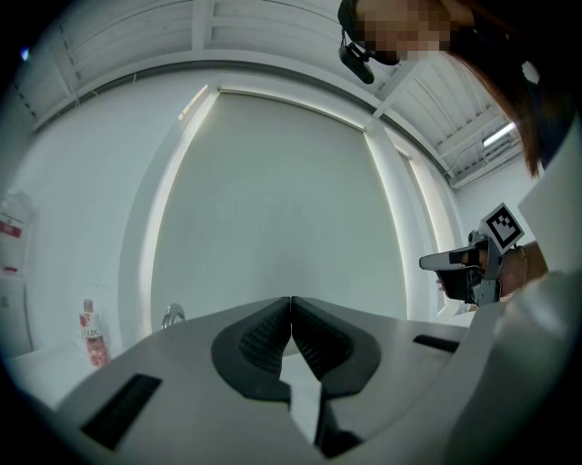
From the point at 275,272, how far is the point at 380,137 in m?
1.715

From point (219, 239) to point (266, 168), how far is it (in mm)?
480

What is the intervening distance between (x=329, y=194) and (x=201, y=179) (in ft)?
2.476

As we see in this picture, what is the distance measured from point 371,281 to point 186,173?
4.117ft

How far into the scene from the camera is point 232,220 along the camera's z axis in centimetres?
61.4

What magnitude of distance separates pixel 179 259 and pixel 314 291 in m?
0.637

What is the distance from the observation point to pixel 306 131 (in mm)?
992

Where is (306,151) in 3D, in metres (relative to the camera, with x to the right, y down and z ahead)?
(0.119, -0.578, 0.909)

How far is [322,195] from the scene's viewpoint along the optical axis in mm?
831

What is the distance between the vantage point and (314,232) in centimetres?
73.4

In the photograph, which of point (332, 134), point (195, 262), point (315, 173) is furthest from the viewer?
point (332, 134)

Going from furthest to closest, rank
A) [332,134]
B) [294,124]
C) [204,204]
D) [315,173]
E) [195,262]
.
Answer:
[332,134] > [294,124] > [315,173] > [204,204] > [195,262]

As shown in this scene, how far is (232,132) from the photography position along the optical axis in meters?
0.764

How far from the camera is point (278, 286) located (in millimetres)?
595

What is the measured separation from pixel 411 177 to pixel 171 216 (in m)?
2.555

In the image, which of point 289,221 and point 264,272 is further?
point 289,221

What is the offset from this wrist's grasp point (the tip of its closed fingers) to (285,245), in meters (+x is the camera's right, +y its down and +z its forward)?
(-0.030, 0.019, 0.552)

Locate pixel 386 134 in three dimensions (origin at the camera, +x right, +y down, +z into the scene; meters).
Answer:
(1.150, -1.136, 1.222)

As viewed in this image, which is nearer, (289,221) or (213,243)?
(213,243)

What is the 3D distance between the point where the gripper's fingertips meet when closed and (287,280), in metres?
0.537

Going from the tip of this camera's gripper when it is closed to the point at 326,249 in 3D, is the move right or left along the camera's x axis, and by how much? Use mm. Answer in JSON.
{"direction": "right", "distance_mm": 196}

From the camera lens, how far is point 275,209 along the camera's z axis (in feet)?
2.303

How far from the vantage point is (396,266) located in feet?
2.920

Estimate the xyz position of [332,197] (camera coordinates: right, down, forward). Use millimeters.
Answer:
(277, -216, 854)

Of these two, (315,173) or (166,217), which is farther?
(315,173)

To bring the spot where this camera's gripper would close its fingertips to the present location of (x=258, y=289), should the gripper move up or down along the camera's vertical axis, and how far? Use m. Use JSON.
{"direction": "down", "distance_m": 0.203}

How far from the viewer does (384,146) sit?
3.759ft
